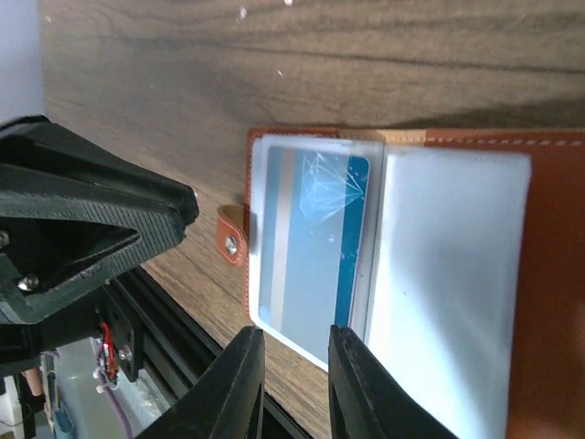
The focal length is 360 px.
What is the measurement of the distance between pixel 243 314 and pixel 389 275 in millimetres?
114

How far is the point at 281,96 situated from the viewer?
0.545 feet

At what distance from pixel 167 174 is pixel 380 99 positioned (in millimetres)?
177

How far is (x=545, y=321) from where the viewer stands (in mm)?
89

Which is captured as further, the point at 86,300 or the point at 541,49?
the point at 86,300

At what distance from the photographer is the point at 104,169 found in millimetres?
140

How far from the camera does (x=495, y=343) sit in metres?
0.093

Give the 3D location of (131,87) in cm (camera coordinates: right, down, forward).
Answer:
(-12.8, -10.6, 28.4)

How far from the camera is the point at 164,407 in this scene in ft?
0.991

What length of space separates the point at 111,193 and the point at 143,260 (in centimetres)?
3.0

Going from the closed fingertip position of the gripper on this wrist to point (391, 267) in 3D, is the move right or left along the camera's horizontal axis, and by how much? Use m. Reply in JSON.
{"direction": "right", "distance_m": 0.033}

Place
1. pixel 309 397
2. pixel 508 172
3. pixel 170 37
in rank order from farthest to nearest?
pixel 170 37 > pixel 309 397 > pixel 508 172

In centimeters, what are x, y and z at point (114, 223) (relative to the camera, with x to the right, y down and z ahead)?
(-6.5, 0.2, 13.2)

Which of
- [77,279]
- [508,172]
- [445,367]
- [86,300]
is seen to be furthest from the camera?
[86,300]

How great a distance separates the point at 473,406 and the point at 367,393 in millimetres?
59

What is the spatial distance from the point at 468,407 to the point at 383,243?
54 mm

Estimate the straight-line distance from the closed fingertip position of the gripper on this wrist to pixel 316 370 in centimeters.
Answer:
8.7

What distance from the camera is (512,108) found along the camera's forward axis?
0.331ft

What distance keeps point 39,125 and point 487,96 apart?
0.172 meters

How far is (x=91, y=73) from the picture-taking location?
347 mm

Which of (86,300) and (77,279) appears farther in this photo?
(86,300)

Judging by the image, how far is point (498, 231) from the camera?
3.52 inches

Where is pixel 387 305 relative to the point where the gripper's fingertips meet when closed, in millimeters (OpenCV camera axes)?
(32, -5, 29)

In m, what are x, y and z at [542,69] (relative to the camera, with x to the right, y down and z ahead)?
(0.068, -0.040, 0.095)

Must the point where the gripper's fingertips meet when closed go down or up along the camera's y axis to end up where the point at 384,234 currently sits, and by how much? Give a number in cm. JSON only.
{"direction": "up", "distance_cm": 2.9}

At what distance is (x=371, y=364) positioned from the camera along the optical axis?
0.071 meters

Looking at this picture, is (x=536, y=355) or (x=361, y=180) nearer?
(x=536, y=355)
